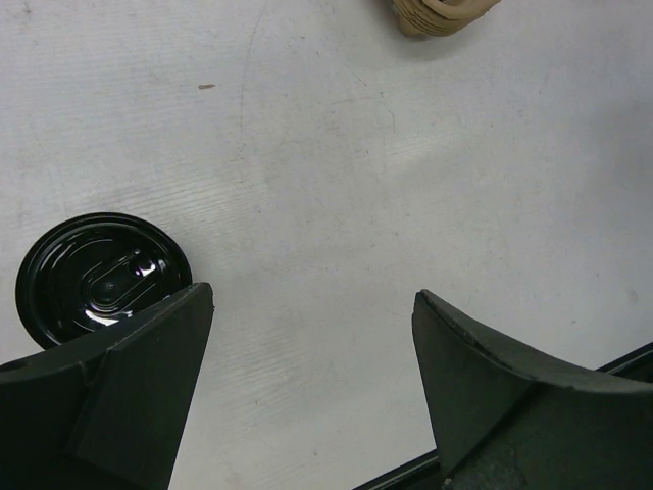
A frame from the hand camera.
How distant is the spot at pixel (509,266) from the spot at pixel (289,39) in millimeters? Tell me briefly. Estimated: 283 mm.
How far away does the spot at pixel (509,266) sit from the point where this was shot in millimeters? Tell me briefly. It's 381 mm away.
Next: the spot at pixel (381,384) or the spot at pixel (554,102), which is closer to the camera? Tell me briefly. I'd say the spot at pixel (381,384).
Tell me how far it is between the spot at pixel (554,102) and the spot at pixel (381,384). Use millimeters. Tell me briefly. Close to 327 mm.
